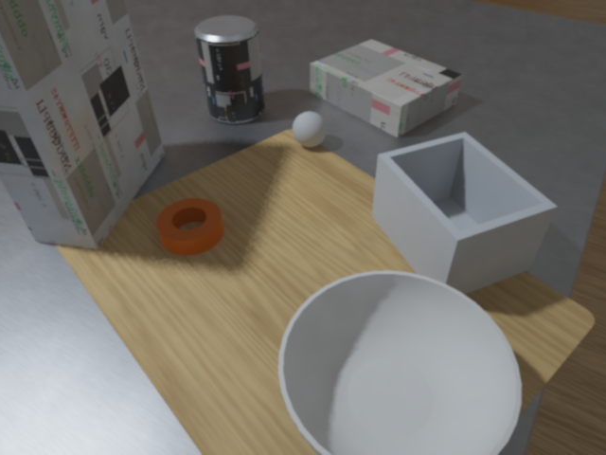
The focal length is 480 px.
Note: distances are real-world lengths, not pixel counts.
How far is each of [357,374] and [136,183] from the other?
30.7cm

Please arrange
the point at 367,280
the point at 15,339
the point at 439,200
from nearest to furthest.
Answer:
the point at 367,280 → the point at 15,339 → the point at 439,200

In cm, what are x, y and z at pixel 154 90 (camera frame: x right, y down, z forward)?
(-20.8, -19.2, 67.7)

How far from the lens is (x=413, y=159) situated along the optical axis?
1.419 feet

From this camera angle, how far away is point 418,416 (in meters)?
0.317

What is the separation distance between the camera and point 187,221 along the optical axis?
469mm

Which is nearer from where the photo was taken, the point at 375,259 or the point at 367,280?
the point at 367,280

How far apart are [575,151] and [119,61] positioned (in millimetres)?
506

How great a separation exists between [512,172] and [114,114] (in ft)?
1.188

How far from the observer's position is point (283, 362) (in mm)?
299

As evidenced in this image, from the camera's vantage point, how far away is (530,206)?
382 millimetres

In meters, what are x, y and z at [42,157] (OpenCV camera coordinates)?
(-0.204, -0.054, 0.380)

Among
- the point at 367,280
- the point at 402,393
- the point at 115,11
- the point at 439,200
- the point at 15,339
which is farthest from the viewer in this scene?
the point at 439,200

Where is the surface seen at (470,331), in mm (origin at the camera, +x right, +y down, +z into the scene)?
(119, 74, 333)

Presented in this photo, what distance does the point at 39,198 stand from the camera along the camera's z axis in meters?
0.414

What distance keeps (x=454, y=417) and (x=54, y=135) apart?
35.7 centimetres

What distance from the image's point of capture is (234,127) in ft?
1.972

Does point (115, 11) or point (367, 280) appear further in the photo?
point (115, 11)

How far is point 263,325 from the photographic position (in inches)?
14.95

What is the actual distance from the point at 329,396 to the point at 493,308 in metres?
0.158

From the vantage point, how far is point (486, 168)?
0.421 metres

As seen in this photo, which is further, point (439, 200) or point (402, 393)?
point (439, 200)

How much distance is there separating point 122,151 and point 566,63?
0.666 m
